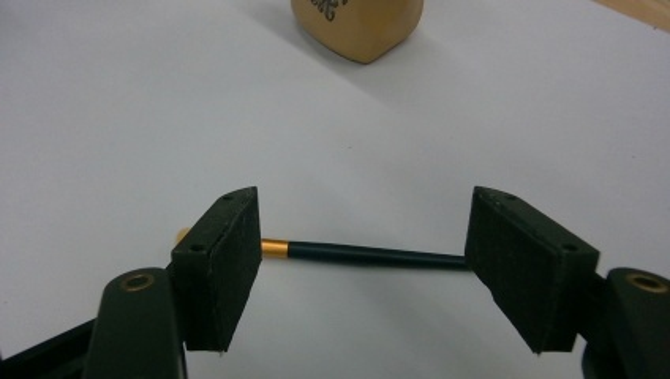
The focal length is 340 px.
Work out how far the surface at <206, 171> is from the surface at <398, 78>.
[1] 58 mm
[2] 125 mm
[2] 125 mm
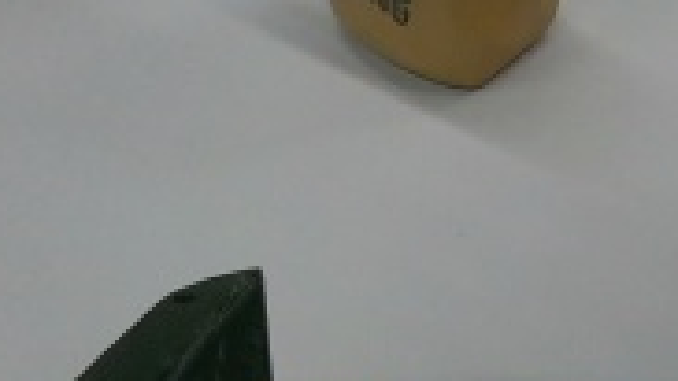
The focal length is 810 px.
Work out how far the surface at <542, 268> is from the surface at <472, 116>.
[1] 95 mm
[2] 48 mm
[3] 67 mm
[3] 67 mm
